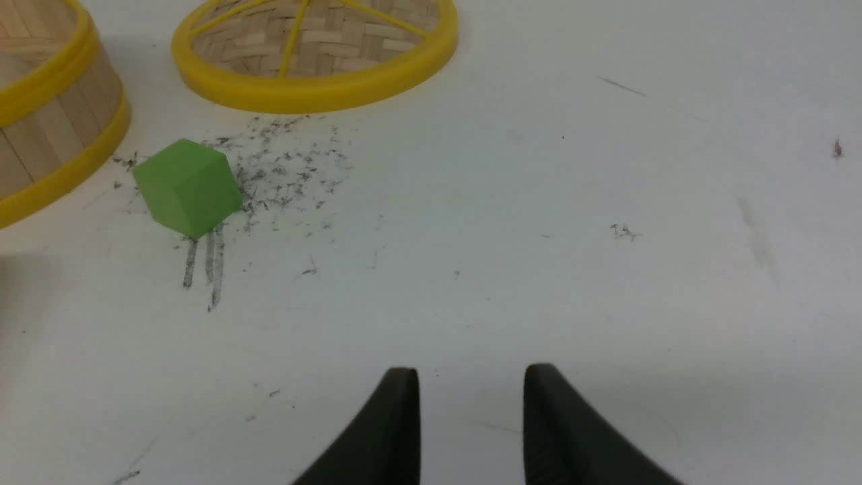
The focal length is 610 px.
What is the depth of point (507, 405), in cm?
24.6
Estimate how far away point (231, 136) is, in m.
0.402
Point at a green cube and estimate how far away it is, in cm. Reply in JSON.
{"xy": [186, 182], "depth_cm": 31.1}
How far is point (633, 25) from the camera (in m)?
0.491
